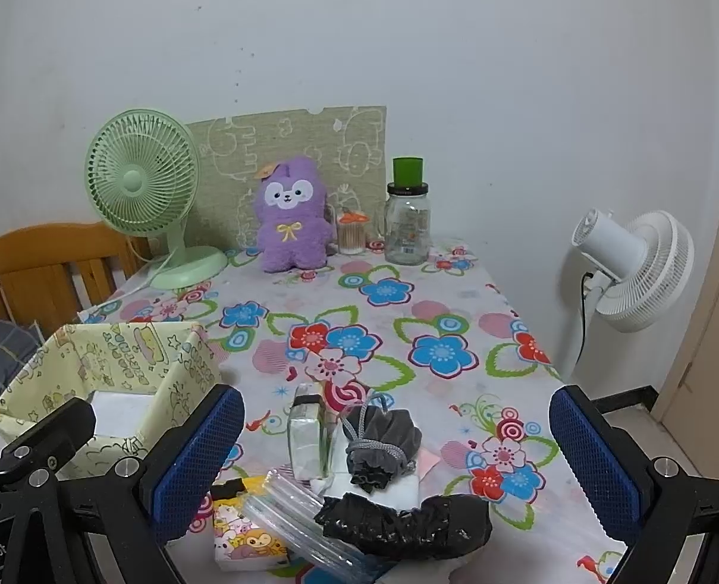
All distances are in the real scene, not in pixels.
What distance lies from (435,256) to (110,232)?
738 mm

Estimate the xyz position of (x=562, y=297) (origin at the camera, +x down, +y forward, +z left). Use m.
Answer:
(0.016, 0.863, -0.533)

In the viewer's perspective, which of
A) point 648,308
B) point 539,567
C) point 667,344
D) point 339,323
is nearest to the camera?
point 539,567

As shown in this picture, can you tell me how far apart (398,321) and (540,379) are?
203 millimetres

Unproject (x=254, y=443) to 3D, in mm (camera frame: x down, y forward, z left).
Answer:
(141, 312, 100)

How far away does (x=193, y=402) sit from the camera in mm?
276

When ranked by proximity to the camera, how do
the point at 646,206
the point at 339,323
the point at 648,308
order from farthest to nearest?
1. the point at 646,206
2. the point at 648,308
3. the point at 339,323

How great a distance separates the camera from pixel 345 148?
0.700 meters

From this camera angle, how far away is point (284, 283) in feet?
2.005

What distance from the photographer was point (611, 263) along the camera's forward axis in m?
0.627

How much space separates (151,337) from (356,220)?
1.372 feet

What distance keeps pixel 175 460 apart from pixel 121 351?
329 millimetres

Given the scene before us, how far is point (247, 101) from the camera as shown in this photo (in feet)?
2.119

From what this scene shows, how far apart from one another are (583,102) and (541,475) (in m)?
0.784

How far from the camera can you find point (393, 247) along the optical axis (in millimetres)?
644

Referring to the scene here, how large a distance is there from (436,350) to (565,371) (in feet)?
2.626

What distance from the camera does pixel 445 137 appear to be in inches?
27.09

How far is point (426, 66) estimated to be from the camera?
620 millimetres

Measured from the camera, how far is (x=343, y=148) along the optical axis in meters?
0.700

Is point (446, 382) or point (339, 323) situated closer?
point (446, 382)

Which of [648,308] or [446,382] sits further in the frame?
[648,308]

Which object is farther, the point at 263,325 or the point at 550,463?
the point at 263,325

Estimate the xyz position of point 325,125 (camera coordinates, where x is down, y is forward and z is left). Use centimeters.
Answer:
(-33.0, 67.7, 7.3)
